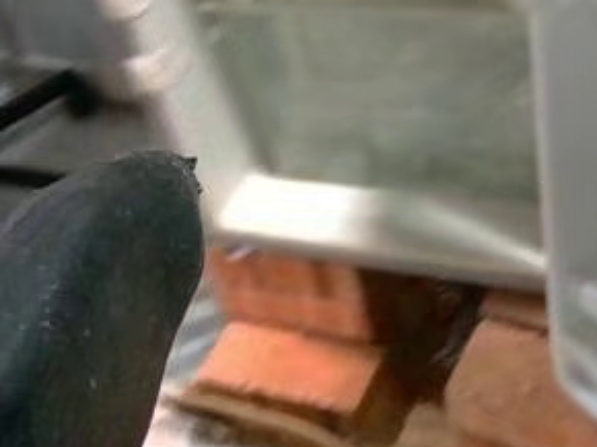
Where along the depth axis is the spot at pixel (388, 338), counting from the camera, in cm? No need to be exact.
98 centimetres from the camera.

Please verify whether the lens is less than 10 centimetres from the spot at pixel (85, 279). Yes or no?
Yes

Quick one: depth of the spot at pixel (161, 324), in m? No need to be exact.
Close to 0.09 metres.

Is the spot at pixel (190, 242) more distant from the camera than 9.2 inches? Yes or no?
No

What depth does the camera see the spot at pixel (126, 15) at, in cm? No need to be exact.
Looks like 75 centimetres.

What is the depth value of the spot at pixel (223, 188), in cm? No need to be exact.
That's 91 centimetres.

